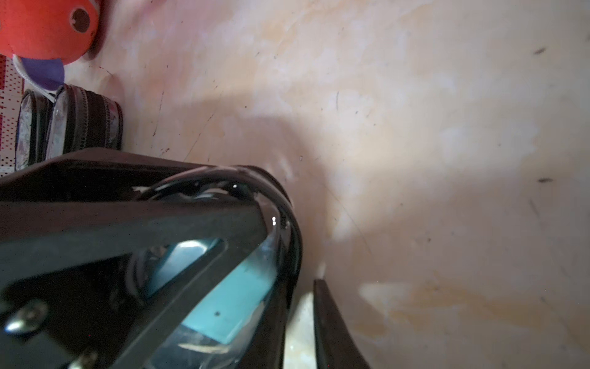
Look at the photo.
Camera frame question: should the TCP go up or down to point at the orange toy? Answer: up
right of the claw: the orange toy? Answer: no
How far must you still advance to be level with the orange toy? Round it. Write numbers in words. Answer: eighteen centimetres
